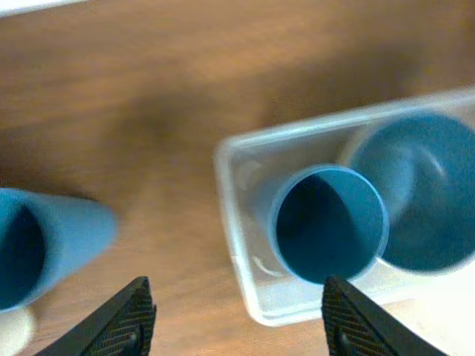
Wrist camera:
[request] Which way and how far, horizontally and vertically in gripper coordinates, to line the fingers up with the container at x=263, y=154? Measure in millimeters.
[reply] right by 28 mm; down by 83 mm
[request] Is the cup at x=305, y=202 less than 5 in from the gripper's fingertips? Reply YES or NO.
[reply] NO
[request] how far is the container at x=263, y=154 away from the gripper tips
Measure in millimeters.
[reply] roughly 327 mm
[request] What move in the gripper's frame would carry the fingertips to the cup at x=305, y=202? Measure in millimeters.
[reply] right by 79 mm; down by 128 mm; forward by 273 mm
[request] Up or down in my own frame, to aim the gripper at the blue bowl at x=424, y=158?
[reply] down
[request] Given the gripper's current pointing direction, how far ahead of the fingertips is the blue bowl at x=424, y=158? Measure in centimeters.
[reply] roughly 29.3 cm
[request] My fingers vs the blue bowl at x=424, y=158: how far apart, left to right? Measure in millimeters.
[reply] right by 224 mm
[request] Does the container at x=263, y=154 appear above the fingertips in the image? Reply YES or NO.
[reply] YES
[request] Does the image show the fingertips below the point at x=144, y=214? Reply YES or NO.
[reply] YES
